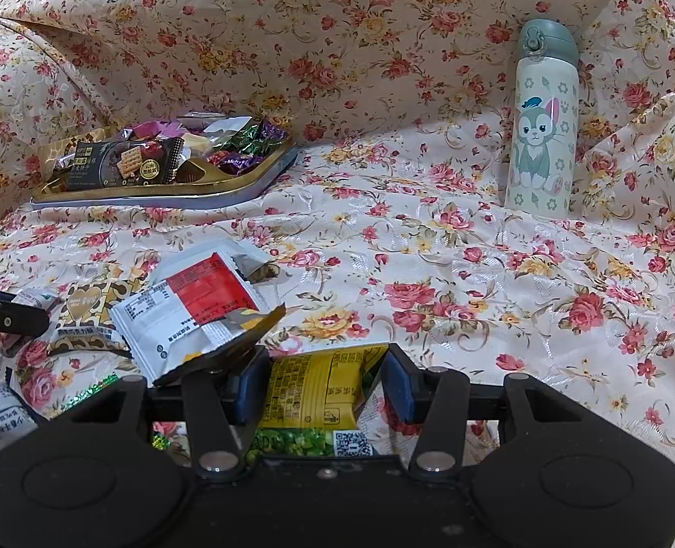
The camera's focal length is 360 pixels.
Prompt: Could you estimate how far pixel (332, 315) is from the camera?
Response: Depth: 7.8 in.

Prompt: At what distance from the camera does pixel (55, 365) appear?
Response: About 6.3 in.

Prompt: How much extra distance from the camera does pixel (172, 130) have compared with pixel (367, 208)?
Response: Looks like 3.5 in.

